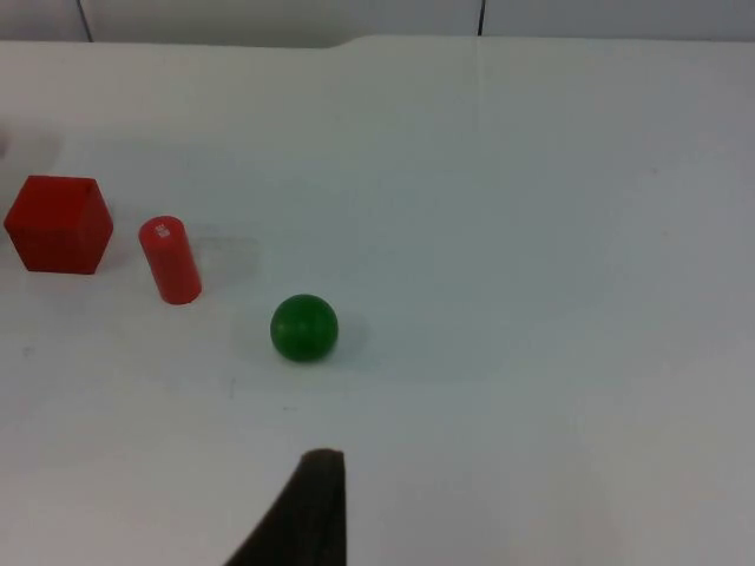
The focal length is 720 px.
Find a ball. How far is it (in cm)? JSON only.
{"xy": [304, 327], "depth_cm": 45.0}
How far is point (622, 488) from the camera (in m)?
0.416
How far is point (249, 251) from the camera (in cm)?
53.6
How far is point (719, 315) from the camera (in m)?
0.499
